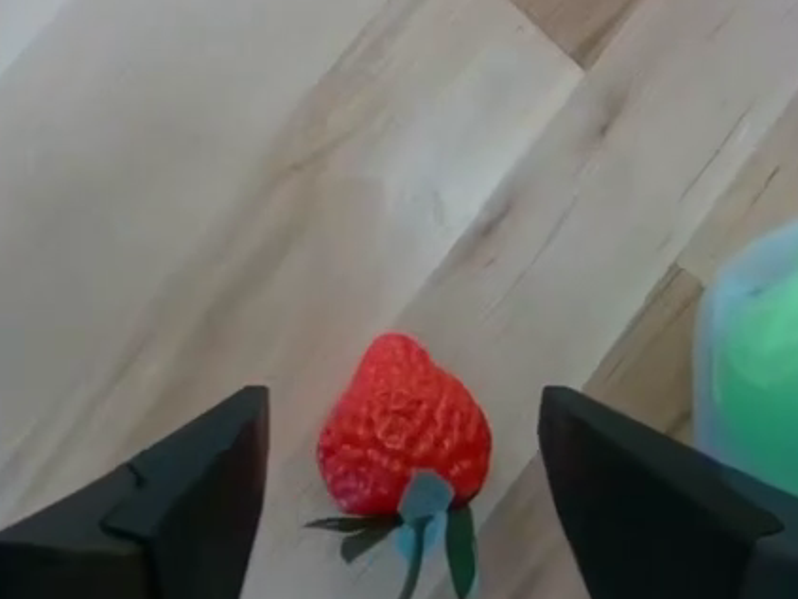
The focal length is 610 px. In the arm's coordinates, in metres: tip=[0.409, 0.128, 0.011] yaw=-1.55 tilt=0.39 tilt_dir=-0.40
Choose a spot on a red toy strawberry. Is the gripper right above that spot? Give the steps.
Red toy strawberry: at (405, 439)
Where the gripper would land: (414, 415)
Error right in the picture ≈ -0.002 m
Error up in the picture ≈ -0.005 m
Picture right, in the arm's axes = (cos(yaw), sin(yaw)) = (cos(-1.55), sin(-1.55)) = (0.021, -1.000)
Picture up, in the arm's axes = (-sin(yaw), cos(yaw)) = (1.000, 0.021)
Move = error right · picture right + error up · picture up = -0.002 · (0.021, -1.000) + (-0.005) · (1.000, 0.021) = (-0.005, 0.002) m
New position = tip + move = (0.409, 0.128) + (-0.005, 0.002) = (0.404, 0.130) m
Distance to move = √((-0.005)² + 0.002²) = 0.005 m
Lined up (within 0.02 m)? 0.005 < 0.02, so yes
